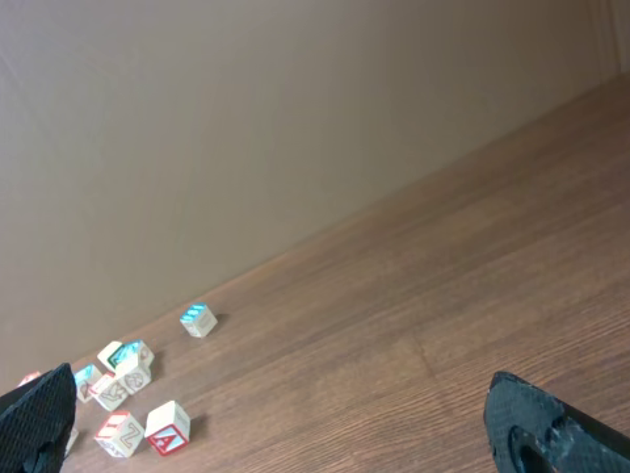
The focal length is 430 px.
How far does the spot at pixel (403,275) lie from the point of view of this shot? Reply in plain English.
Roughly 0.453 meters.
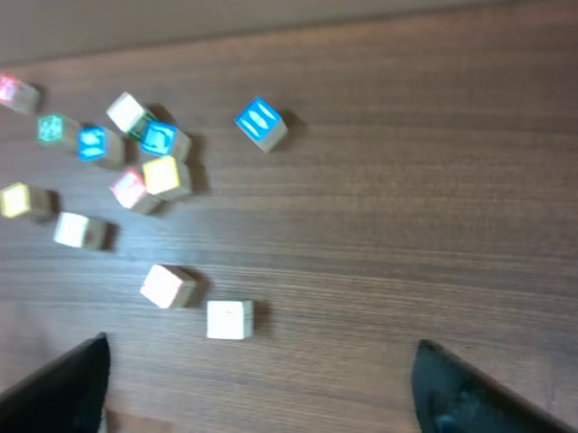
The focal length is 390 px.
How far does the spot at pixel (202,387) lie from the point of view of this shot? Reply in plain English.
Roughly 0.338 meters.
